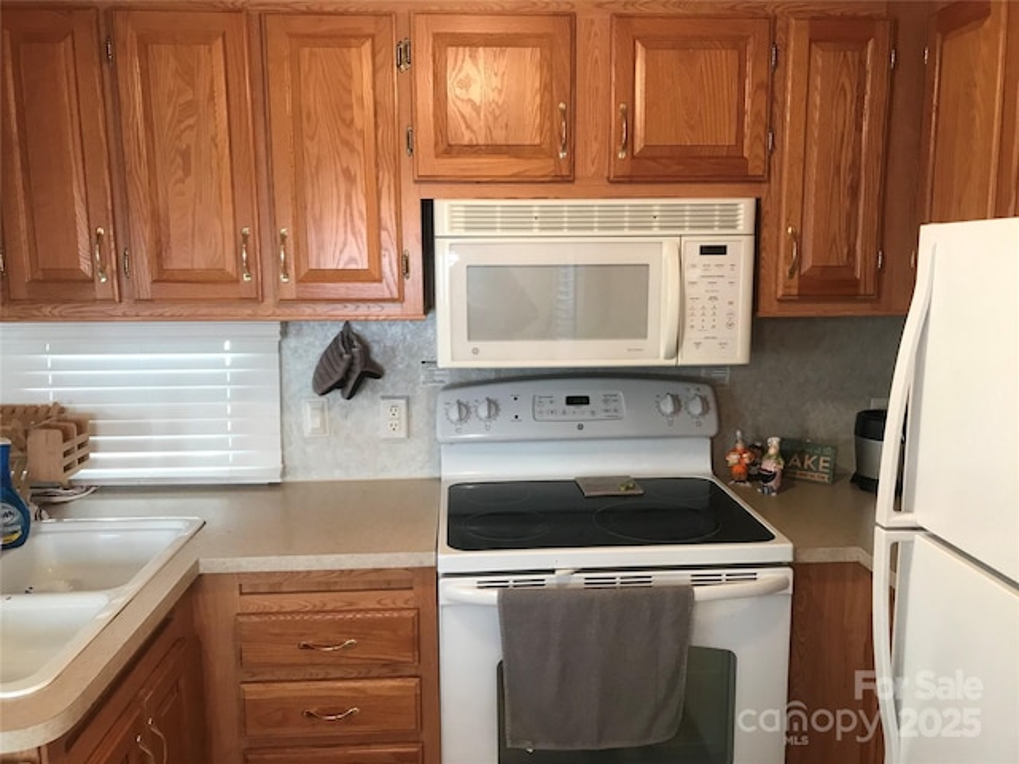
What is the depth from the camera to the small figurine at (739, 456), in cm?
220.9
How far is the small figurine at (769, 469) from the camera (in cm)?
212.9
